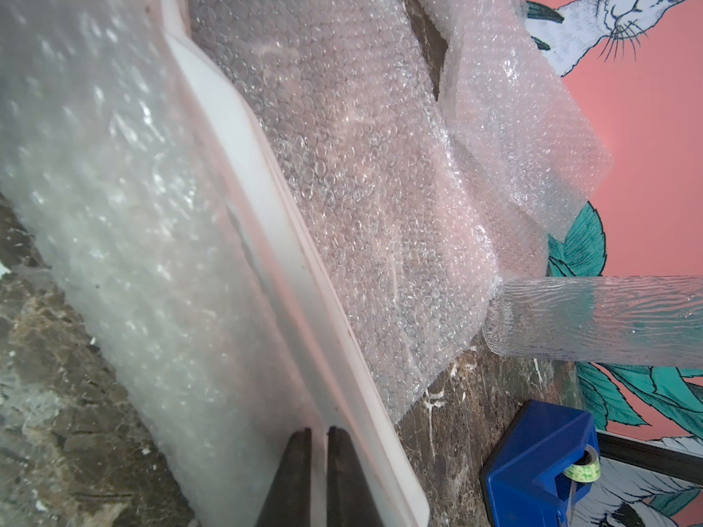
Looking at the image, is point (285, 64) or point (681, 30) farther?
point (681, 30)

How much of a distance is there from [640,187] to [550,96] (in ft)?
0.65

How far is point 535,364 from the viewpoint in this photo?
46.9cm

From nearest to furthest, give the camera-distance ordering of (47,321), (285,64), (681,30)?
(47,321), (285,64), (681,30)

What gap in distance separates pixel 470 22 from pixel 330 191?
8.85 inches

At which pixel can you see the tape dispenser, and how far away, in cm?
(534, 456), 32.9 cm

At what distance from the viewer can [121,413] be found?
123mm

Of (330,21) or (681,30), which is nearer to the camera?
(330,21)

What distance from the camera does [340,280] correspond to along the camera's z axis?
0.21 metres

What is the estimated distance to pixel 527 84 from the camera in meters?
0.36

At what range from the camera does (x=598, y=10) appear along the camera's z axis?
41.3cm

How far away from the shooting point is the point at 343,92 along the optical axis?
0.23 metres

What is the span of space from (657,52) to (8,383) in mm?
627

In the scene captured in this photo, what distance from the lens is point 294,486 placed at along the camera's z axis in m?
0.07

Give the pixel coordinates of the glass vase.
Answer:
[625,322]

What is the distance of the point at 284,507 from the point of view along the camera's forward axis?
0.202ft

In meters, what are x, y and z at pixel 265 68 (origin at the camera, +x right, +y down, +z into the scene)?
(-0.052, -0.109, 0.183)

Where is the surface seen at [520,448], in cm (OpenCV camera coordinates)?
(17.7, 18.4, 34.5)

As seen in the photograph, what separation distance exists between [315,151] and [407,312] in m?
0.14
